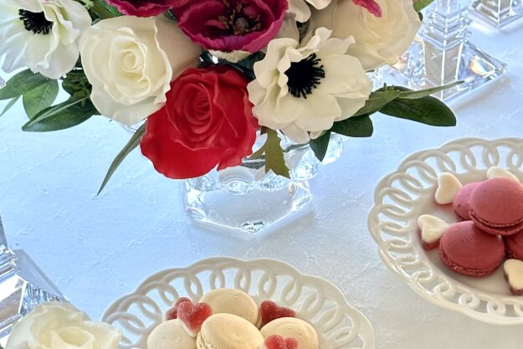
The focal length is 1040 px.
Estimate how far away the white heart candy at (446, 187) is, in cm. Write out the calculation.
Edges: (448, 172), (448, 205)
True size ≈ 3.4 cm
Size in the image = 205 - 172 = 33 px
Distance from the camera = focal length × true size / size in the image = 1040 × 3.4 / 33 = 107.2 cm
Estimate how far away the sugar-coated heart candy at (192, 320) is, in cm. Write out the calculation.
Edges: (205, 302), (185, 330)
True size ≈ 3.0 cm
Size in the image = √((205 - 185)² + (330 - 302)²) = 34 px
Distance from the camera = focal length × true size / size in the image = 1040 × 3.0 / 34 = 91.8 cm
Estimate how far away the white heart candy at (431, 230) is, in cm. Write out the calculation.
Edges: (432, 215), (432, 247)
True size ≈ 3.2 cm
Size in the image = 247 - 215 = 32 px
Distance from the camera = focal length × true size / size in the image = 1040 × 3.2 / 32 = 104.0 cm
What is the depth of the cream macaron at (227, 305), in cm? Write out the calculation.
Edges: (202, 296), (259, 312)
True size ≈ 5.3 cm
Size in the image = √((259 - 202)² + (312 - 296)²) = 59 px
Distance from the camera = focal length × true size / size in the image = 1040 × 5.3 / 59 = 93.4 cm
